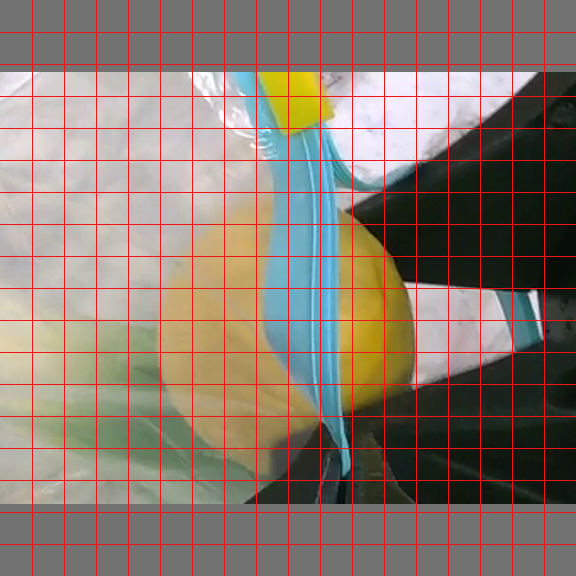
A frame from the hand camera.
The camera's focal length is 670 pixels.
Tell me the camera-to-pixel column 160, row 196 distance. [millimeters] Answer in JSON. {"value_mm": 376}
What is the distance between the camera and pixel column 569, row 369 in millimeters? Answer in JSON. {"value_mm": 118}
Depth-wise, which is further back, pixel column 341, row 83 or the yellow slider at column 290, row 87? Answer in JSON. {"value": "pixel column 341, row 83"}
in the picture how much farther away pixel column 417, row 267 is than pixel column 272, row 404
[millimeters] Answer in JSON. {"value_mm": 48}
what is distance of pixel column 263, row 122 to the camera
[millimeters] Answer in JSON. {"value_mm": 133}
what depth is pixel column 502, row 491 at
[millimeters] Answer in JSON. {"value_mm": 151}
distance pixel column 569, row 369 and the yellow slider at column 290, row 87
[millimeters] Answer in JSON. {"value_mm": 74}
